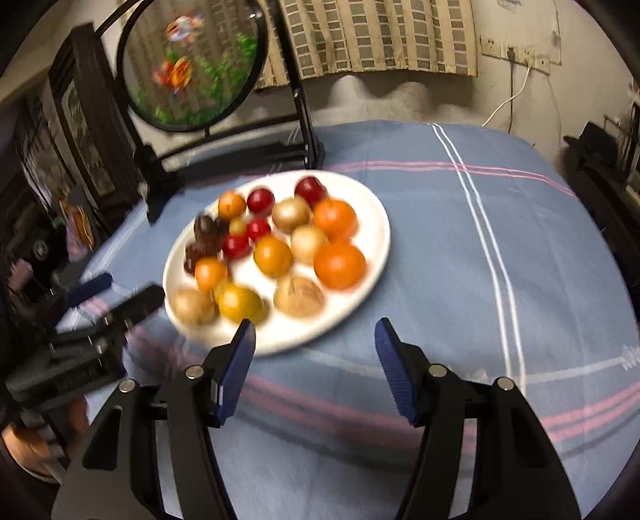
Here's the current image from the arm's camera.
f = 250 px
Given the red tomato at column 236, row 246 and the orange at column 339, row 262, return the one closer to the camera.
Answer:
The orange
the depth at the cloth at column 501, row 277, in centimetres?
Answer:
18.3 centimetres
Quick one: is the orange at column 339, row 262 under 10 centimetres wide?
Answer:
Yep
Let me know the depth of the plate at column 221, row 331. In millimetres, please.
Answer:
212 millimetres
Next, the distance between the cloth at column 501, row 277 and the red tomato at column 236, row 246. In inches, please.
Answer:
10.8 inches
